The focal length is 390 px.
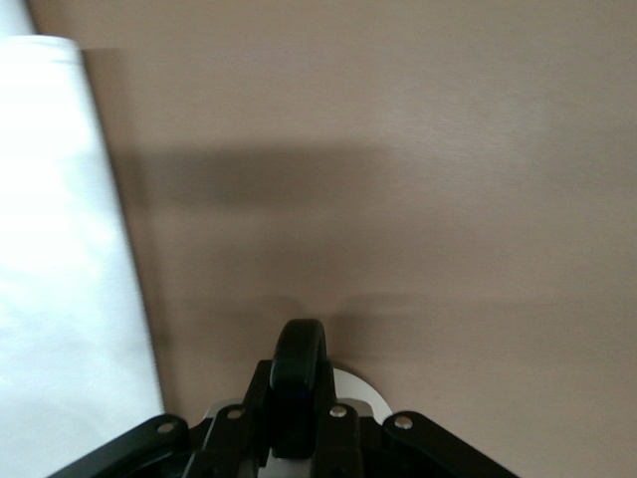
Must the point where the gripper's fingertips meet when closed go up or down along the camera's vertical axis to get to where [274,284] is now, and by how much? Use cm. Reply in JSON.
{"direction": "up", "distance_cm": 3.7}

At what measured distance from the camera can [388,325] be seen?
20.3cm

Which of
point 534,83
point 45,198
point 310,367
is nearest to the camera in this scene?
point 310,367

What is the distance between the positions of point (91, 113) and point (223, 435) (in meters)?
0.165

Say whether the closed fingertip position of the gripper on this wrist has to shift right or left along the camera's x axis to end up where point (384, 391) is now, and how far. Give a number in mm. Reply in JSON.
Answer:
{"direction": "right", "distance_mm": 46}

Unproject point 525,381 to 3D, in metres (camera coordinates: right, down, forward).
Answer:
(0.109, 0.075, 0.204)

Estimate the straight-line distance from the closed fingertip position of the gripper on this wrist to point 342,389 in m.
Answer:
0.040

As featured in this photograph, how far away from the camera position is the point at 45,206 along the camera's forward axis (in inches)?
7.88

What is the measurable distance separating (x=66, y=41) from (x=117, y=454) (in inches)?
6.96

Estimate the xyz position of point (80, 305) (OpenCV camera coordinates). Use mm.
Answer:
(-133, 36, 211)

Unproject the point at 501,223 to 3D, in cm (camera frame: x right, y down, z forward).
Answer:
(8.8, -0.8, 18.8)

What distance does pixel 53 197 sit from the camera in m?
0.198

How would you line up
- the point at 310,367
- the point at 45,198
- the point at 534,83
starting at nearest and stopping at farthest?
the point at 310,367 → the point at 534,83 → the point at 45,198

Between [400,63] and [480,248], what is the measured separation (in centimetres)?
9.7

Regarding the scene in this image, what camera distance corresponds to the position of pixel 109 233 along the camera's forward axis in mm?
200

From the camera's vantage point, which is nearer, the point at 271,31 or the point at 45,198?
the point at 271,31

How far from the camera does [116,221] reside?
0.197 meters

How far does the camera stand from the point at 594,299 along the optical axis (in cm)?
19.2

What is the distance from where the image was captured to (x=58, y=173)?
0.639 ft

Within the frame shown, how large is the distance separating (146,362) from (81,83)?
0.488 ft

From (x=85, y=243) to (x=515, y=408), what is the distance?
24.8 cm

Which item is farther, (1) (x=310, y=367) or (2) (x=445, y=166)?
(2) (x=445, y=166)

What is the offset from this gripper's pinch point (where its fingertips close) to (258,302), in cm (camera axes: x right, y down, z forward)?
(-2.3, -2.7, 4.2)

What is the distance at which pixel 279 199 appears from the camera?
0.194 metres

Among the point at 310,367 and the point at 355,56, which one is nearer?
the point at 310,367

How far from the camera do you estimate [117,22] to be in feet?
0.598

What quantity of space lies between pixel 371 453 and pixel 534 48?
179mm
